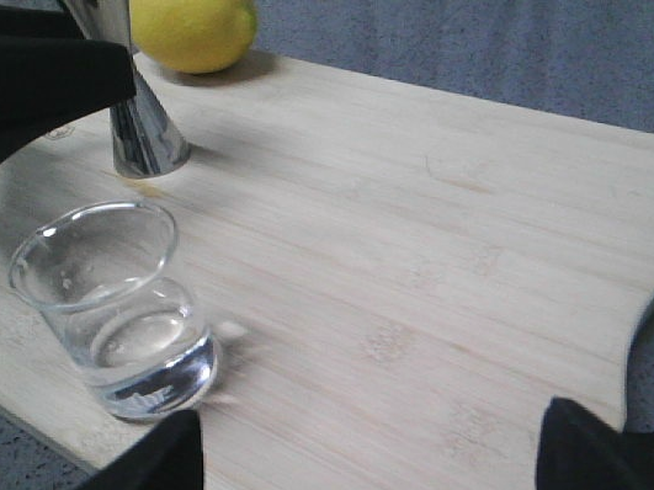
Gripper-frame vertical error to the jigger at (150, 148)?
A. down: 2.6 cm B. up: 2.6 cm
B
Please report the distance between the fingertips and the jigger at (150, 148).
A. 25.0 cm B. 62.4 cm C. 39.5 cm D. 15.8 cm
A
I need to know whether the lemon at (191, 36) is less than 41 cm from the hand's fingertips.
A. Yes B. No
A
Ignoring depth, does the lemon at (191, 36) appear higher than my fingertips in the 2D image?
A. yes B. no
A
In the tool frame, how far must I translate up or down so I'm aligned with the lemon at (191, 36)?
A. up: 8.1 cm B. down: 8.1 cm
A
